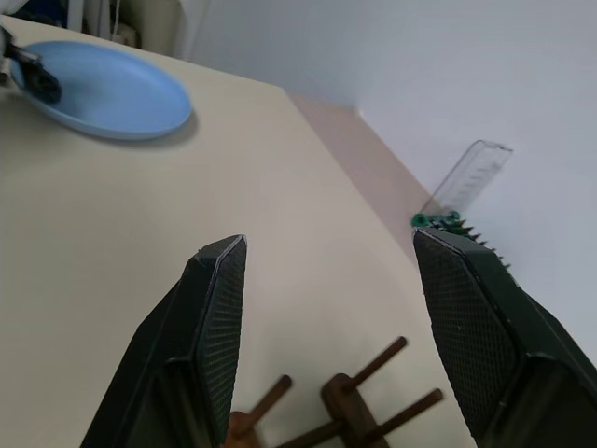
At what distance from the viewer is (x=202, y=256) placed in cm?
7.9

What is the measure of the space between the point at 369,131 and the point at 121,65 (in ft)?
1.607

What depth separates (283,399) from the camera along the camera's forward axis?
281mm

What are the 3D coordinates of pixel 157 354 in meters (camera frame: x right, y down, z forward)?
(-0.022, 0.022, 0.060)

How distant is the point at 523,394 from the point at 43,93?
17.92 inches

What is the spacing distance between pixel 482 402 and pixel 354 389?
0.802 feet

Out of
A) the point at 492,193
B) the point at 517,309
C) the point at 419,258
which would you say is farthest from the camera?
the point at 492,193

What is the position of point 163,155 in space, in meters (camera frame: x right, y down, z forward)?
(-0.155, -0.081, 0.438)

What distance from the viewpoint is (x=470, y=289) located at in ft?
0.231

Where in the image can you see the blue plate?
(103, 89)

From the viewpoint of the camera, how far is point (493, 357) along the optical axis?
0.209 feet

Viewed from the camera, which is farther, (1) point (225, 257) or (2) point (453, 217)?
(2) point (453, 217)

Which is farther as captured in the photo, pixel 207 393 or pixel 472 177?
pixel 472 177

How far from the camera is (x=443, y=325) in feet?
0.273

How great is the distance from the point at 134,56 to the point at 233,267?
21.72 inches

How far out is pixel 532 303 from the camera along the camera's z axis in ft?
0.211

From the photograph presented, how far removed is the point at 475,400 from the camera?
69 millimetres

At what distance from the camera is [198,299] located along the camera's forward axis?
0.223 ft
